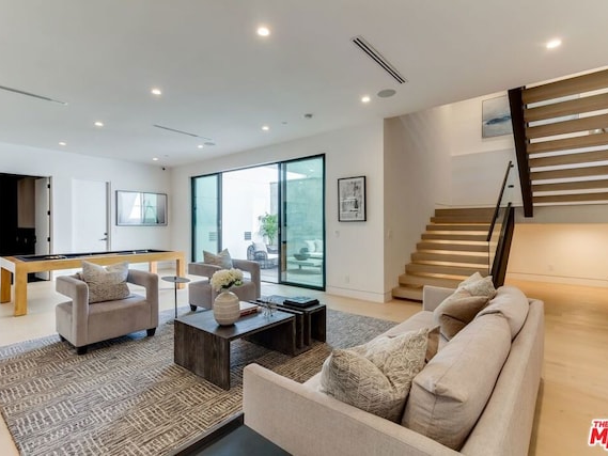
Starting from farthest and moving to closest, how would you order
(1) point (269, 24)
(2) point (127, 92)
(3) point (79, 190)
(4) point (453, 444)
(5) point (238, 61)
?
(3) point (79, 190) > (2) point (127, 92) > (5) point (238, 61) > (1) point (269, 24) > (4) point (453, 444)

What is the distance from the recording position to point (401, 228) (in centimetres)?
559

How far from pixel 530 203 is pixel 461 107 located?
3.60 meters

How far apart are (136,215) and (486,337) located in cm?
834

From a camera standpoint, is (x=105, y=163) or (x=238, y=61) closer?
(x=238, y=61)

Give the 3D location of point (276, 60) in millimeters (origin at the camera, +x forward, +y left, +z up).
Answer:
(3136, 273, 1643)

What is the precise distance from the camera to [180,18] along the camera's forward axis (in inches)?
98.2

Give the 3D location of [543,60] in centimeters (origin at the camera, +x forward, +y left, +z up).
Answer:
(317, -233, 163)

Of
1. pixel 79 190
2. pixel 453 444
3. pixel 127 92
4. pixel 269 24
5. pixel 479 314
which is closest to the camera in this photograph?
pixel 453 444

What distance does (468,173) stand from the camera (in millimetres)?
7699

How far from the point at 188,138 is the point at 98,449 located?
518 cm

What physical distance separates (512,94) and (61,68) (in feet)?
17.5

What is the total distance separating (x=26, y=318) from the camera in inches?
160

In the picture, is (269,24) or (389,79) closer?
(269,24)

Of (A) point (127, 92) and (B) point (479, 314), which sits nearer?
(B) point (479, 314)

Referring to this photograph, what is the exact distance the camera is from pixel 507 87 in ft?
12.4

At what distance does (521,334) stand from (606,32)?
2.74 meters

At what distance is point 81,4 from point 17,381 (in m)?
2.91

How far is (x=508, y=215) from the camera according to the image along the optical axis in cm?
517

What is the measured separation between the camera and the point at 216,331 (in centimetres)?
250

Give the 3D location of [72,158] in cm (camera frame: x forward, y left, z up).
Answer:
(698, 512, 153)

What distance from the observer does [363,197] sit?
517 cm

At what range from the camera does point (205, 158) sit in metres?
7.73
